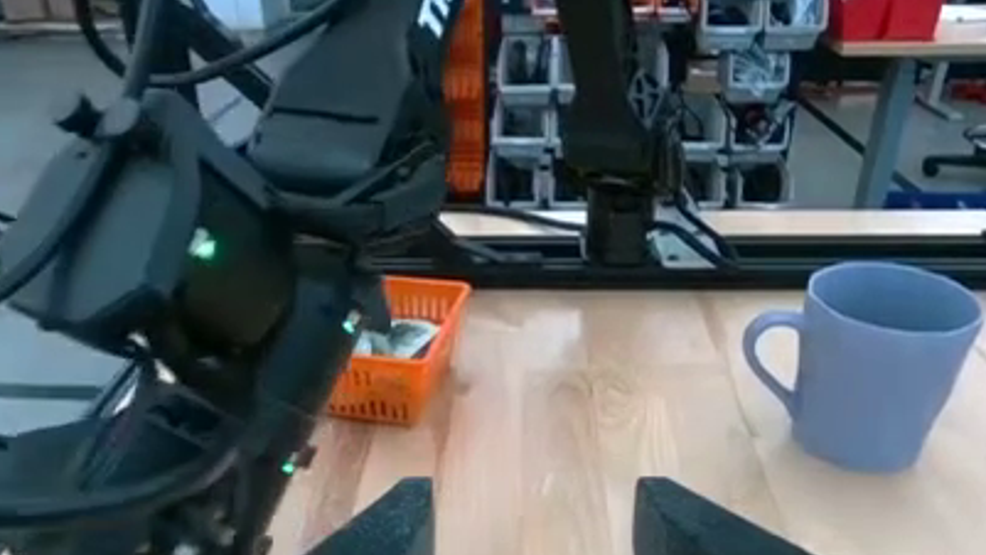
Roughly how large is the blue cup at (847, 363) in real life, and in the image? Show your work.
Actual size ≈ 11.7 cm
Edges: (808, 449), (892, 266)
Apparent size = √((892 - 808)² + (449 - 266)²) = 201 px
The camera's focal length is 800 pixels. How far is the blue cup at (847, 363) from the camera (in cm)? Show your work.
Depth = focal length · actual size / apparent size = 800 · 11.7 / 201 = 46.6 cm
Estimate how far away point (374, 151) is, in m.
0.294
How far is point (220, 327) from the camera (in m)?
0.252
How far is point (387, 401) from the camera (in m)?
0.501
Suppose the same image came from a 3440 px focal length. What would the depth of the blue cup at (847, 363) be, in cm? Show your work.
Depth = focal length · actual size / apparent size = 3440 · 11.7 / 201 = 200.2 cm
